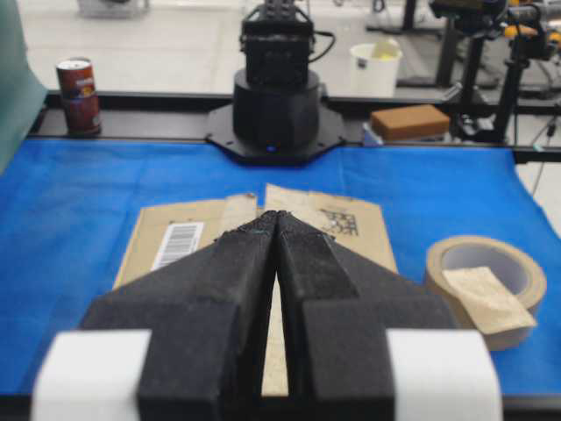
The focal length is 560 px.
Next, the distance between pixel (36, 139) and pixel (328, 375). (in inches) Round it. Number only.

33

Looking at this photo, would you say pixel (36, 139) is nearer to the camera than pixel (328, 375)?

no

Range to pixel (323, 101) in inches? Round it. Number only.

36

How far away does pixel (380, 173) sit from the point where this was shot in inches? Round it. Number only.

29

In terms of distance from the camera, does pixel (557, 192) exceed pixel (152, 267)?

yes

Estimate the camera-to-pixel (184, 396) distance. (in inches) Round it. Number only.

2

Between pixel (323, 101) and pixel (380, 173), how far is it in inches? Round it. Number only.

9

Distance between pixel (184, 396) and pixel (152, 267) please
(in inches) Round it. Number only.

14

